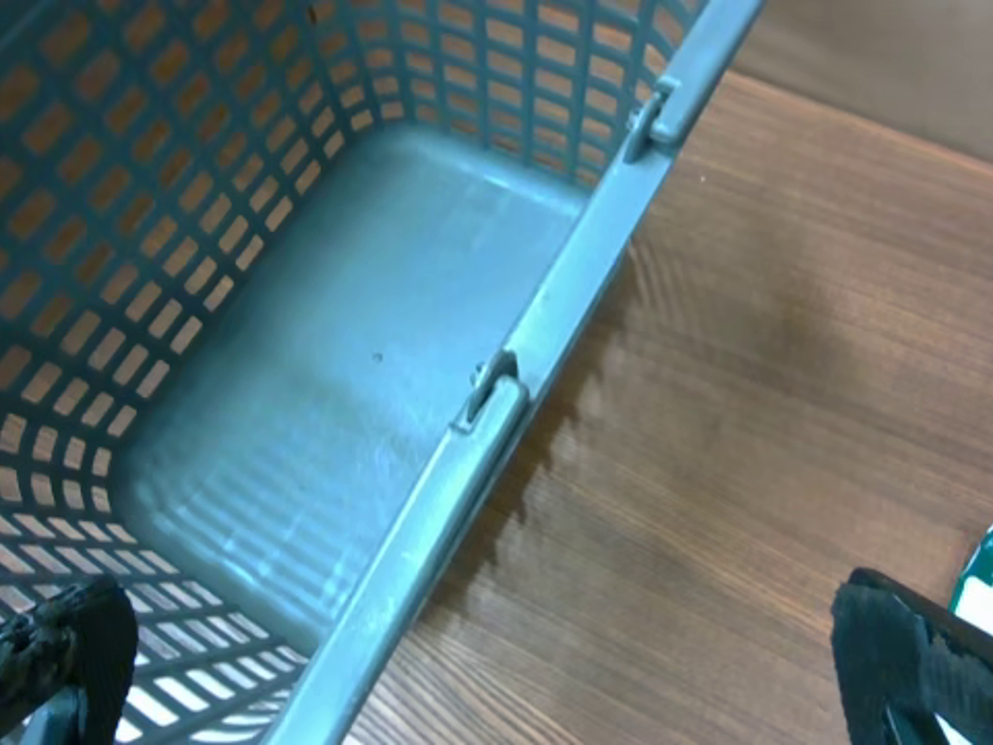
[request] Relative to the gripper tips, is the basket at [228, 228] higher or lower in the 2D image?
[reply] In the 2D image, the basket at [228, 228] appears higher than the gripper tips.
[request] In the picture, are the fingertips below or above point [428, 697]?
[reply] The fingertips appear above point [428, 697] in the picture.
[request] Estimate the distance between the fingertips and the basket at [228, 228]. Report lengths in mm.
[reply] About 417 millimeters from the basket.
